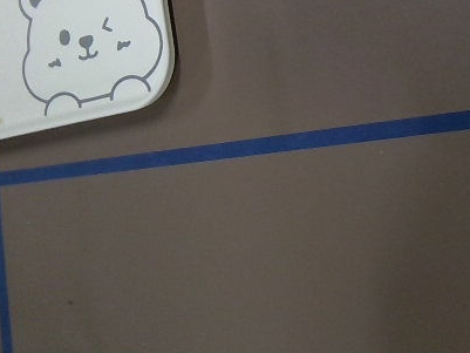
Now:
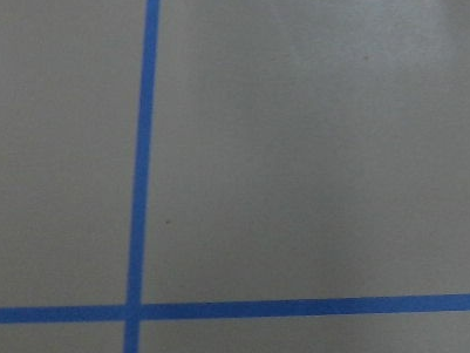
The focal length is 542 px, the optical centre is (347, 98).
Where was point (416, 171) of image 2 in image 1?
out of view
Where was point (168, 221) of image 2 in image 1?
out of view
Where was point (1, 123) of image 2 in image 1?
out of view
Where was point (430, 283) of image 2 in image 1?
out of view
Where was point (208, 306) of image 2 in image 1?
out of view
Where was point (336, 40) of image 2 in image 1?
out of view
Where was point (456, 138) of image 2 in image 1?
out of view
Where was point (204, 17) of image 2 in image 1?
out of view
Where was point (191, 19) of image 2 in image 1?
out of view
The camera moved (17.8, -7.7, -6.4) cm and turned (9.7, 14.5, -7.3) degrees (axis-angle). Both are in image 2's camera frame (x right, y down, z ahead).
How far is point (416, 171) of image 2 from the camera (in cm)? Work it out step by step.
Same point in image 1: out of view, so can't triangulate
Estimated depth ≈ 36.4 cm
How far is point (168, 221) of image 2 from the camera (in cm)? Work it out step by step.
Same point in image 1: out of view, so can't triangulate
Estimated depth ≈ 36.5 cm
